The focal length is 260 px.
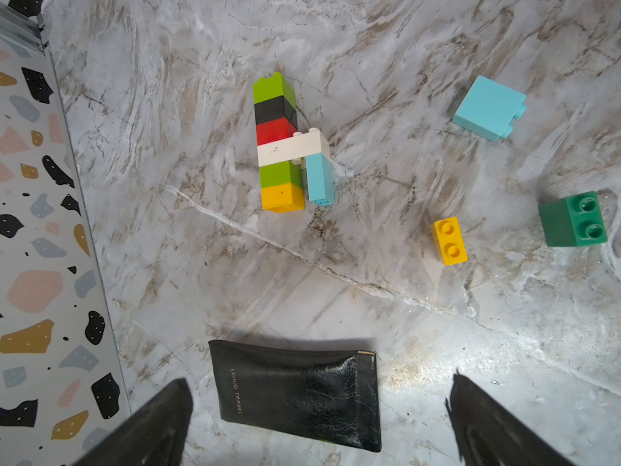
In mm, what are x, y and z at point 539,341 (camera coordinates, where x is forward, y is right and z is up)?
(199, 184, -82)

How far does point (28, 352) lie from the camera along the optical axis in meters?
0.352

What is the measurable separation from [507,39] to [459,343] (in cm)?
24.3

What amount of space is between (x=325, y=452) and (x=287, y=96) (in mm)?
336

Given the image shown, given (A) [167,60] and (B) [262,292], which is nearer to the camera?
(B) [262,292]

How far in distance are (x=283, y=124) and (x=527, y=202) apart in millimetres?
220

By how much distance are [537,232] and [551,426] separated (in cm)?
14.4

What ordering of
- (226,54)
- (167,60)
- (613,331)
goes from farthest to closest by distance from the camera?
(167,60), (226,54), (613,331)

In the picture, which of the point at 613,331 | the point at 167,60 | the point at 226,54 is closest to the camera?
the point at 613,331

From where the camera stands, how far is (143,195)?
356mm

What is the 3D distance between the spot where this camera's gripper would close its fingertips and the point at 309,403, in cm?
18.2

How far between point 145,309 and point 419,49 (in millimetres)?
419

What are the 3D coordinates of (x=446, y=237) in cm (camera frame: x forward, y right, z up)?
(19.2, 10.3, -0.4)

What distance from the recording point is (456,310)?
0.726ft

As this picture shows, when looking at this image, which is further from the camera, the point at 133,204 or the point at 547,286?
the point at 133,204

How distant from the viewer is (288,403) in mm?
252

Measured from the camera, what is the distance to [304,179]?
0.896 feet

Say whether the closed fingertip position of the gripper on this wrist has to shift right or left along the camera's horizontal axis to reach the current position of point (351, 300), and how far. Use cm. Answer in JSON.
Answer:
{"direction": "right", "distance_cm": 3.7}

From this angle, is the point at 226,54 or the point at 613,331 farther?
the point at 226,54

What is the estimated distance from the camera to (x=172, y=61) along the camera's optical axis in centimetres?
34.5

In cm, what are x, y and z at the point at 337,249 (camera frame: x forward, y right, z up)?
(26.1, 2.7, -1.6)

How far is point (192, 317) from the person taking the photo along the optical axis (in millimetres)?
321

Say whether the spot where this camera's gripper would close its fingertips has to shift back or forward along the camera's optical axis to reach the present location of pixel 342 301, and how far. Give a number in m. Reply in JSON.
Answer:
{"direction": "forward", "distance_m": 0.164}

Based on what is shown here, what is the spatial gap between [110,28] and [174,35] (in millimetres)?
120

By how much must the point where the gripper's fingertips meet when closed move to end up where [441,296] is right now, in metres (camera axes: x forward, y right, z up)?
(0.133, 0.113, 0.001)

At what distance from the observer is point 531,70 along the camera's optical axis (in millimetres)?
211

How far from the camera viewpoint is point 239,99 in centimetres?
30.9
